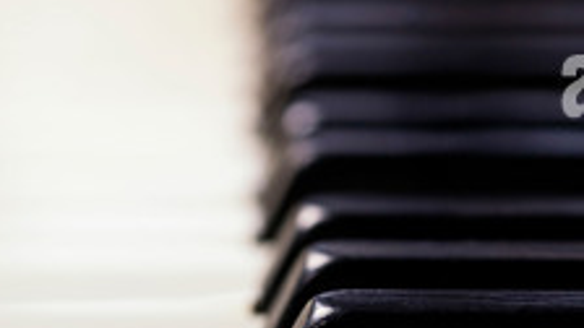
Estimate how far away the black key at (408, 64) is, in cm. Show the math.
Opposite edges: (269, 72), (583, 47)
True size ≈ 3.9 cm
Size in the image = √((583 - 269)² + (72 - 47)²) = 315 px
Focal length ≈ 3760 px
Depth = focal length × true size / size in the image = 3760 × 3.9 / 315 = 46.6 cm
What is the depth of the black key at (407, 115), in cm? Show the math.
Opposite edges: (281, 116), (561, 102)
True size ≈ 3.3 cm
Size in the image = √((561 - 281)² + (116 - 102)²) = 280 px
Depth = focal length × true size / size in the image = 3760 × 3.3 / 280 = 44.3 cm
